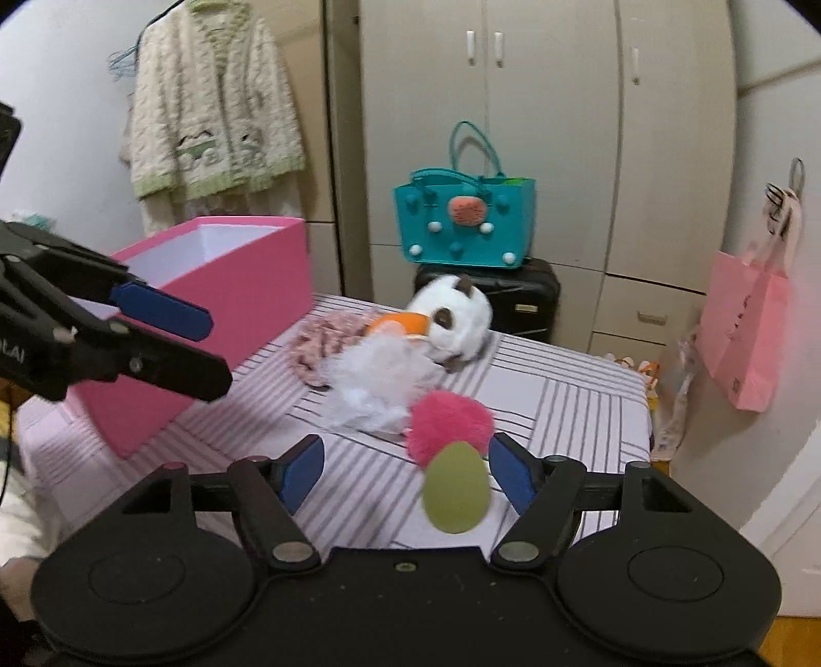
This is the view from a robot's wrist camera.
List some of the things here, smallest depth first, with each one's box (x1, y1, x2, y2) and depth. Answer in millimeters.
1. green egg-shaped object: [422, 442, 491, 534], 197 mm
2. pink fluffy ball: [406, 390, 494, 468], 238 mm
3. white plastic bag: [322, 329, 444, 434], 262 mm
4. panda plush toy: [405, 275, 493, 369], 314 mm
5. pink scrunchie: [288, 310, 379, 387], 318 mm
6. pink box: [68, 217, 313, 458], 340 mm
7. beige wardrobe: [361, 0, 735, 359], 706 mm
8. cream knit cardigan: [130, 0, 305, 201], 820 mm
9. black suitcase: [415, 259, 561, 342], 850 mm
10. white plastic bag: [650, 334, 701, 461], 883 mm

